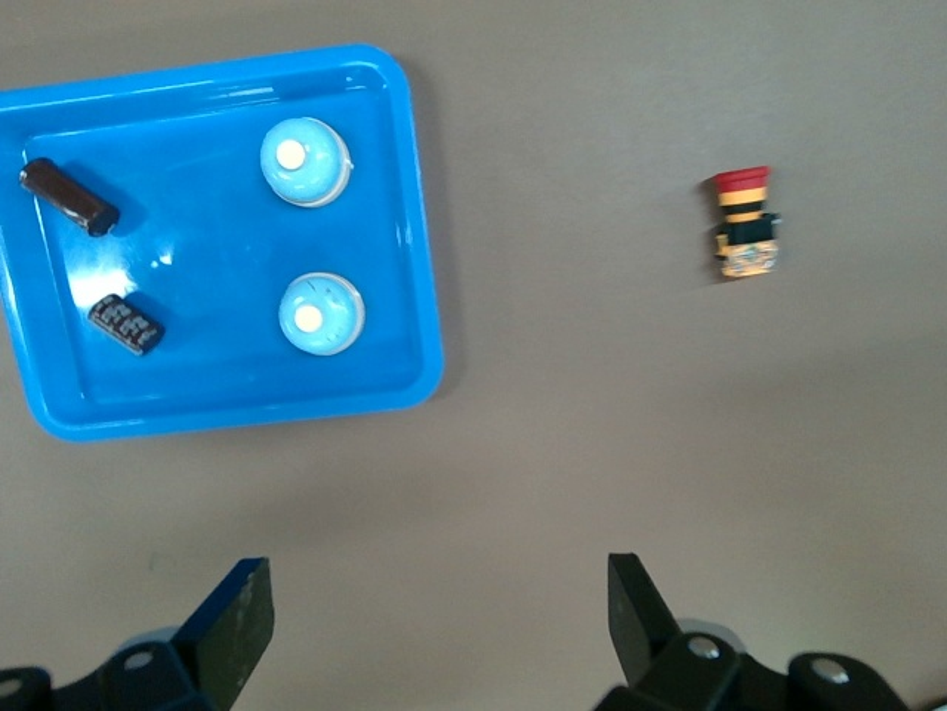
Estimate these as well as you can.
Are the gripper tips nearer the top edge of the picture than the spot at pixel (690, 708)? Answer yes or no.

Yes.

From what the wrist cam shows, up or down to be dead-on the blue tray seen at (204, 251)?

Up.

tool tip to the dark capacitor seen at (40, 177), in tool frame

12.1 inches to the left, 6.4 inches up and 10.9 inches forward.

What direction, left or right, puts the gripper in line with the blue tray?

Left.

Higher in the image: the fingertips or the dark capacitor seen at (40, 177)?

The dark capacitor seen at (40, 177).

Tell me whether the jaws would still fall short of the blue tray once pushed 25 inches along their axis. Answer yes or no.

No.

